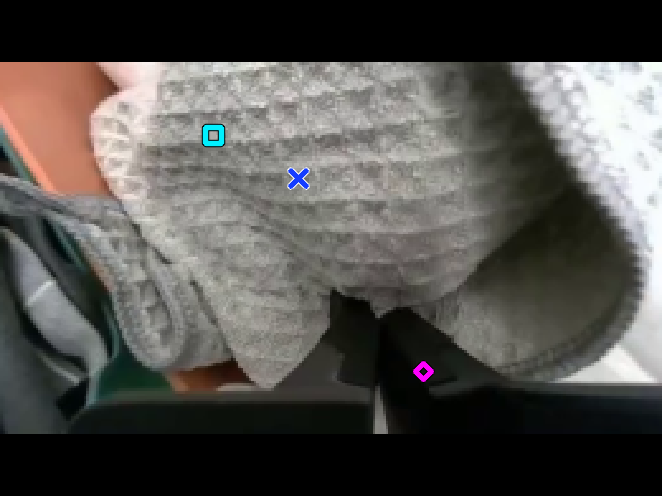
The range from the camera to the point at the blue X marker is 0.083 metres.
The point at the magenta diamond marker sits 0.065 metres from the camera.
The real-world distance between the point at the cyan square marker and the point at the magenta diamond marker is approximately 0.063 metres.
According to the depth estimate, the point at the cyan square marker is 0.085 metres from the camera.
